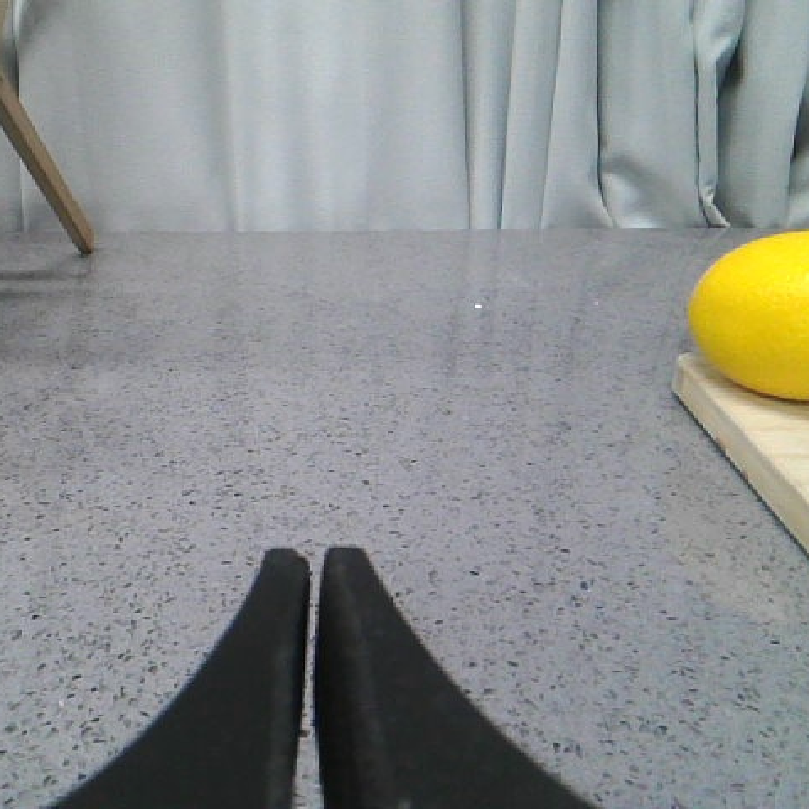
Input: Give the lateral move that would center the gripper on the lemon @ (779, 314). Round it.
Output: Right by 17 centimetres
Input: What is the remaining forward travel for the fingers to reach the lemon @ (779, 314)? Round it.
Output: 19 centimetres
